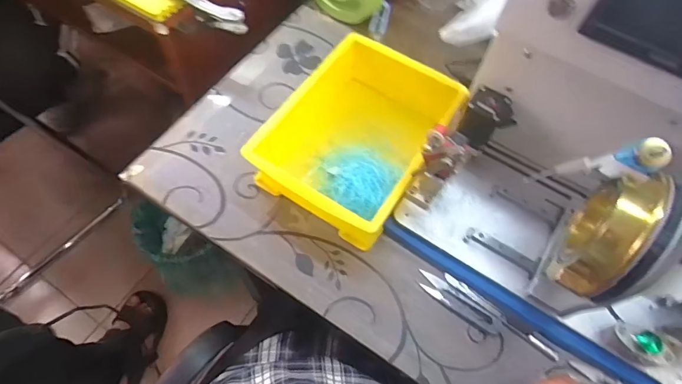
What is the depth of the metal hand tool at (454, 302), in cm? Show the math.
Opposite edges: (420, 273), (498, 329)
True span parallel to the image plane ≈ 10.7 cm
Span in pixels = √((498 - 420)² + (329 - 273)²) = 96 px
Focal length ≈ 420 px
Depth = focal length × true span / span in pixels = 420 × 10.7 / 96 = 46.8 cm
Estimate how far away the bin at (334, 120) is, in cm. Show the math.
Opposite edges: (403, 54), (301, 208)
True span parallel to the image plane ≈ 23.2 cm
Span in pixels = √((403 - 301)² + (208 - 54)²) = 185 px
Depth = focal length × true span / span in pixels = 420 × 23.2 / 185 = 52.7 cm
